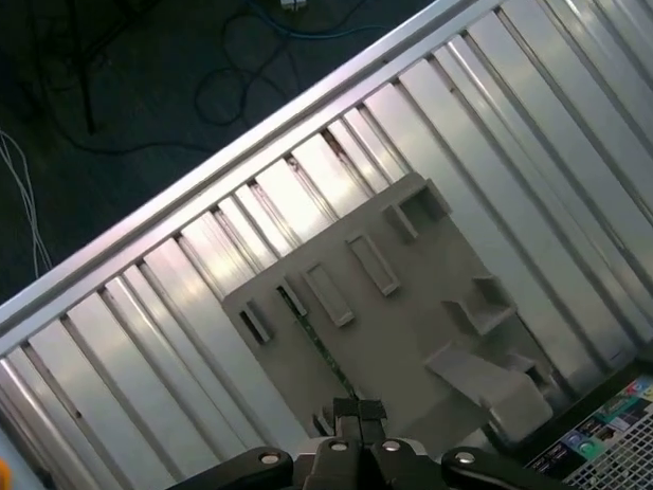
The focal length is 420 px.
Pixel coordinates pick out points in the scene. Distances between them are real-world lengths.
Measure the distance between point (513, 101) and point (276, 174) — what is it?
22.7 centimetres

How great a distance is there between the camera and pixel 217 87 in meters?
1.201

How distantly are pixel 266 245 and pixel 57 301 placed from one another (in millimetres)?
186

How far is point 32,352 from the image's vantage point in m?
0.360

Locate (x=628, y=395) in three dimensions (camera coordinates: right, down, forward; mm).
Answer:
(250, 125, 339)

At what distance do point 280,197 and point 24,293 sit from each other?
23.5cm

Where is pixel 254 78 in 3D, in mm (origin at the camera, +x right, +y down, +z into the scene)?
(-206, -475, 1208)

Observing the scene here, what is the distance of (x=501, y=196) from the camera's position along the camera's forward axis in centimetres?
37.7

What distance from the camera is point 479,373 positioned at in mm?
267

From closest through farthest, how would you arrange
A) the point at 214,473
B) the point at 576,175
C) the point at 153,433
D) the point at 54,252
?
the point at 214,473 → the point at 153,433 → the point at 576,175 → the point at 54,252

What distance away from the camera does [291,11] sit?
122.4cm

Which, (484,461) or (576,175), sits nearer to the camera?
(484,461)

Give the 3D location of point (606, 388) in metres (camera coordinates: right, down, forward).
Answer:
(0.240, 0.123, 0.350)

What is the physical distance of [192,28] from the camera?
47.50 inches

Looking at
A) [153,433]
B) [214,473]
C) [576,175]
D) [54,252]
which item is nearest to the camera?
[214,473]

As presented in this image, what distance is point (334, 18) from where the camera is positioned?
123.1cm

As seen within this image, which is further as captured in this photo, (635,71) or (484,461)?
(635,71)

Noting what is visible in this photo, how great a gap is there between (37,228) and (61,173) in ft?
0.551

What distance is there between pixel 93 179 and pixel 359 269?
108.1cm

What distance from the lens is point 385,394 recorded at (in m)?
0.355

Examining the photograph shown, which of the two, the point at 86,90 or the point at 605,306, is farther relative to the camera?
the point at 86,90

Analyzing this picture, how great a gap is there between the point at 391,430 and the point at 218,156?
28.1 cm

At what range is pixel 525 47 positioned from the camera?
0.390 metres
